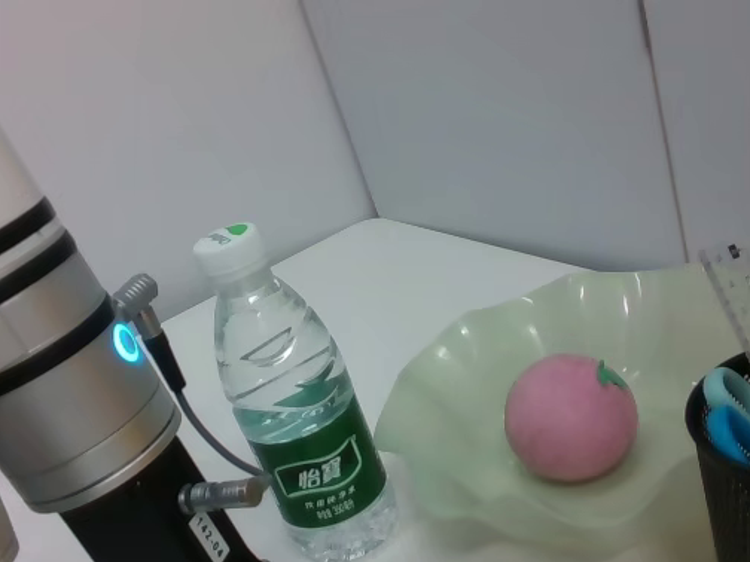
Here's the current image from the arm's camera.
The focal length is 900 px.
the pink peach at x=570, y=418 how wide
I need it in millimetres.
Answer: 63 millimetres
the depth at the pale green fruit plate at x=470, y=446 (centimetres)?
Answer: 49 centimetres
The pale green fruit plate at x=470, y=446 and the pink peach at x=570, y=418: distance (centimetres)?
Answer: 7 centimetres
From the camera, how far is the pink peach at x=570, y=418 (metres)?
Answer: 0.43 metres
